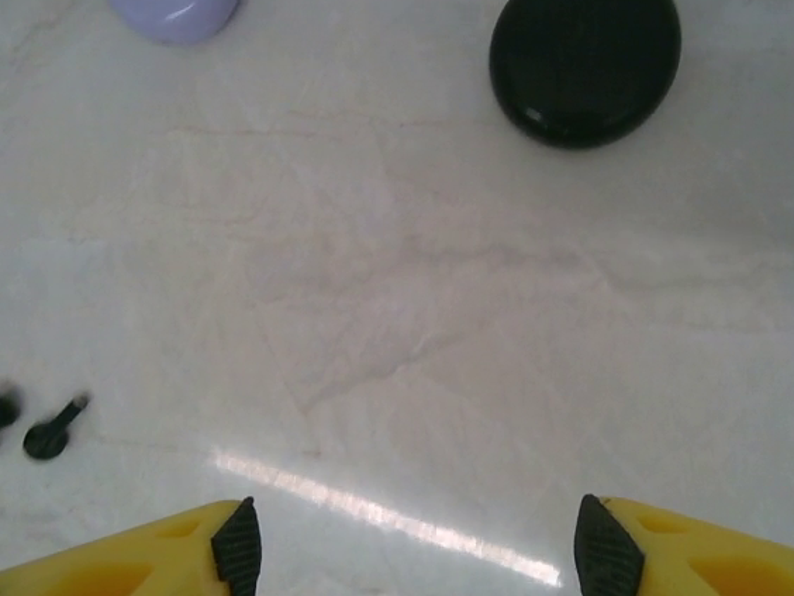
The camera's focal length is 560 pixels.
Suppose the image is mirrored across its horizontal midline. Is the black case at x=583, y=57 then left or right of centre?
right
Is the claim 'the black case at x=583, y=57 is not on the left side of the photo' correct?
yes
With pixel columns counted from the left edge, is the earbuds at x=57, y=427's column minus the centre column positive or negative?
negative
